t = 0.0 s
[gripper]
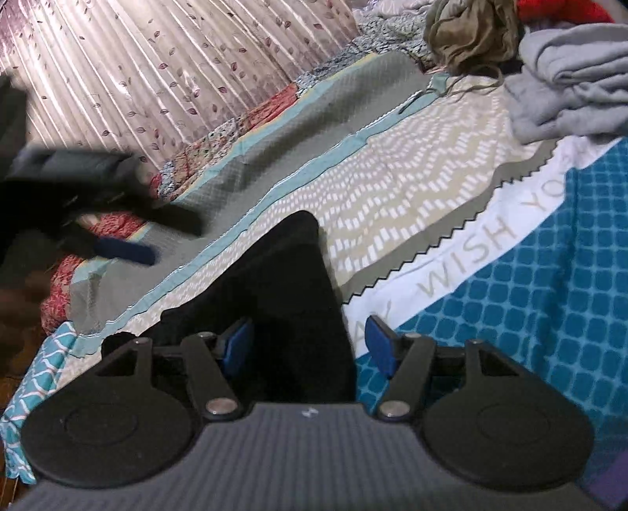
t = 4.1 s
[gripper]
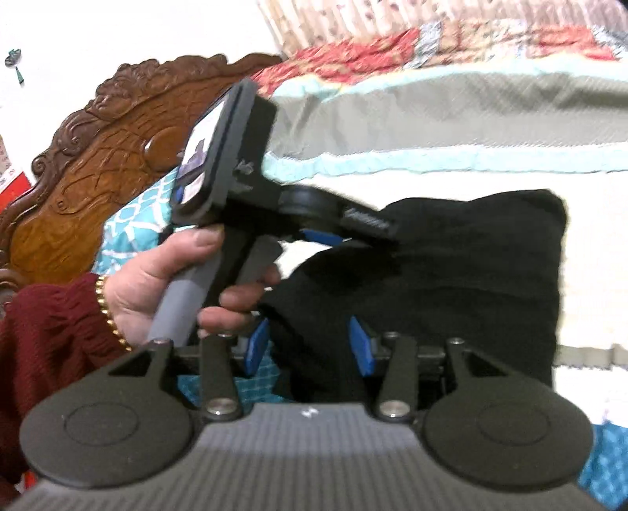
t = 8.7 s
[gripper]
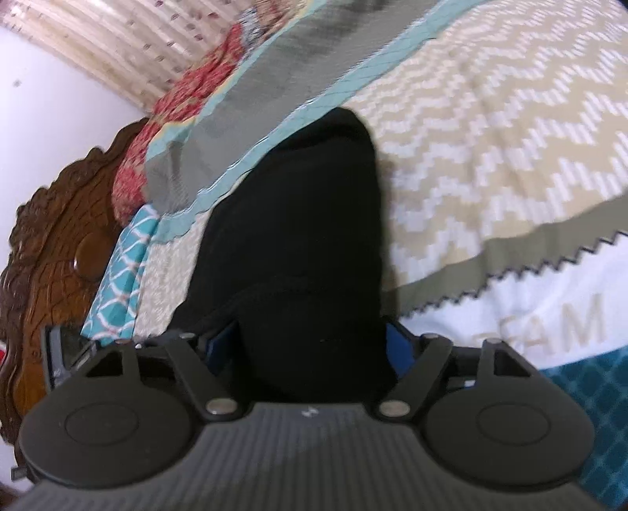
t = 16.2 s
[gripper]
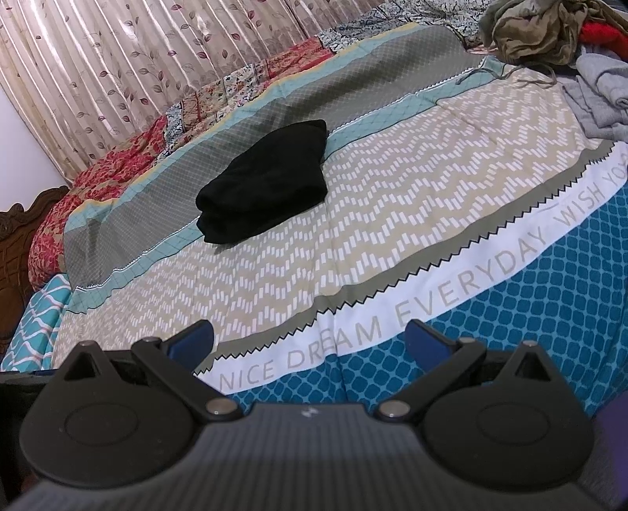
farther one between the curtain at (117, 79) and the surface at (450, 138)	the curtain at (117, 79)
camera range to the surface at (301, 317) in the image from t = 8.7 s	0.121 m
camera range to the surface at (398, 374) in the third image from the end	0.068 m
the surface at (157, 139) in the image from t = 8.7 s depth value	0.839 m
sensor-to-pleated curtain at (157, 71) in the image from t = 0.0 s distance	1.088 m
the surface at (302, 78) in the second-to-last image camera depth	0.503 m
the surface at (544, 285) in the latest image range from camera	0.154 m
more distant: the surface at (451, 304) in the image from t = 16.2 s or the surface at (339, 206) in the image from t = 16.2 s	the surface at (339, 206) in the image from t = 16.2 s
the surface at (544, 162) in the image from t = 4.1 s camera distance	0.329 m
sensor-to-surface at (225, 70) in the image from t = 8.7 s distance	0.845 m
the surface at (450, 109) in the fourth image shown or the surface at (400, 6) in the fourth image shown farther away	the surface at (400, 6) in the fourth image shown
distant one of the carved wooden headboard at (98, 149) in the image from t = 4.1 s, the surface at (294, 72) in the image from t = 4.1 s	the surface at (294, 72) in the image from t = 4.1 s
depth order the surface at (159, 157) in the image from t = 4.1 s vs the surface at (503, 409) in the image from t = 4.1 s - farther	the surface at (159, 157) in the image from t = 4.1 s
